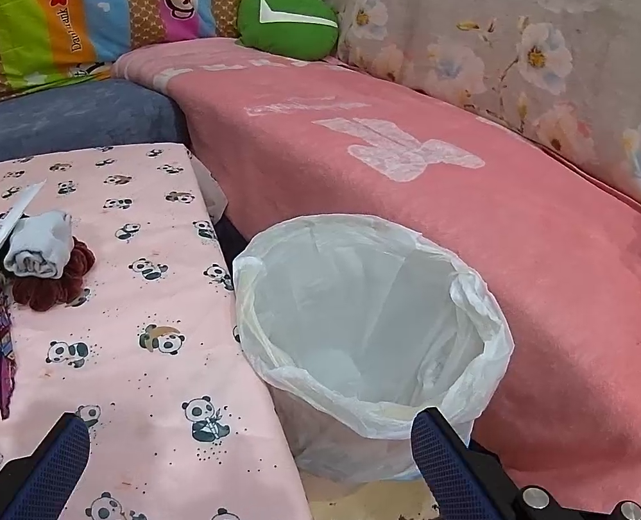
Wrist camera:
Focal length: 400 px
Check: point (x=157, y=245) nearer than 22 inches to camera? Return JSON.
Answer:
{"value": true}
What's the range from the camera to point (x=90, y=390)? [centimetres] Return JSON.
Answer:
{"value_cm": 23.2}
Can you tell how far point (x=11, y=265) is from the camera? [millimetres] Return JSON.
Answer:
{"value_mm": 260}
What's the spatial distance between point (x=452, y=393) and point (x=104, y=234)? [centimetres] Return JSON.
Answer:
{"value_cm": 36.1}
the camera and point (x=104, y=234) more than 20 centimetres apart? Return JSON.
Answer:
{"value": true}
